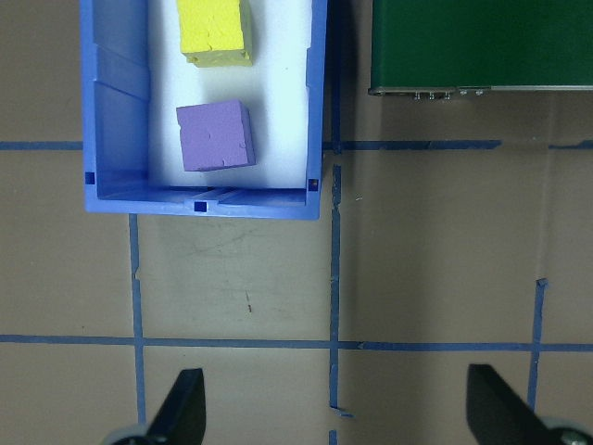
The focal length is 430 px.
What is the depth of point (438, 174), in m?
0.48
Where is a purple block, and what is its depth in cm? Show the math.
Location: (216, 136)
Edge pixels: (211, 103), (219, 168)
Apparent size = √((219 - 211)² + (168 - 103)²) = 65 px
Physical size ≈ 6.2 cm
Distance = focal length · physical size / apparent size = 430 · 6.2 / 65 = 41.0 cm
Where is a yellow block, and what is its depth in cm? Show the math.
Location: (216, 33)
Edge pixels: (179, 34), (250, 31)
Apparent size = √((250 - 179)² + (34 - 31)²) = 71 px
Physical size ≈ 6.5 cm
Distance = focal length · physical size / apparent size = 430 · 6.5 / 71 = 39.4 cm
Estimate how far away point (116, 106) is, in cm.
39.6
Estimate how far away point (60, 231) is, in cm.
51.1
